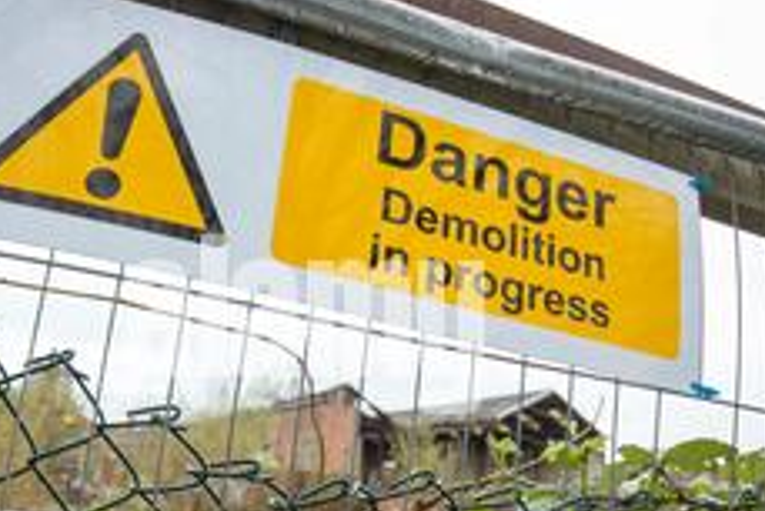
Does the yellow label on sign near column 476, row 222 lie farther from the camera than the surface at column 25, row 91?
yes
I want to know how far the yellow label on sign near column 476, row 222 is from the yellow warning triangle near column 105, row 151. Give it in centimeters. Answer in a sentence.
Measured point to point, the yellow label on sign near column 476, row 222 and the yellow warning triangle near column 105, row 151 are 29.0 cm apart.
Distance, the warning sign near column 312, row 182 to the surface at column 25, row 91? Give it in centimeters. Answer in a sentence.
Taking depth into account, the warning sign near column 312, row 182 and the surface at column 25, row 91 are 20.9 cm apart.
